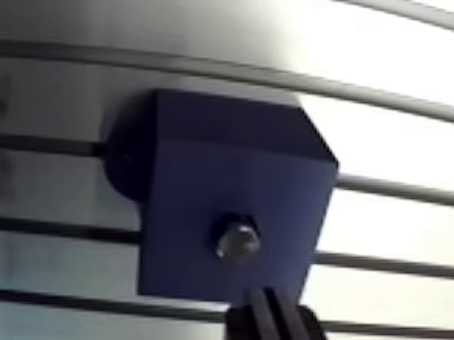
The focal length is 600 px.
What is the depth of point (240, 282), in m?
0.259
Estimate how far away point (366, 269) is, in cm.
34.4
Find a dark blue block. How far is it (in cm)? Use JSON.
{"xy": [190, 166], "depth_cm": 23.1}
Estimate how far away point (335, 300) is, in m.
0.355
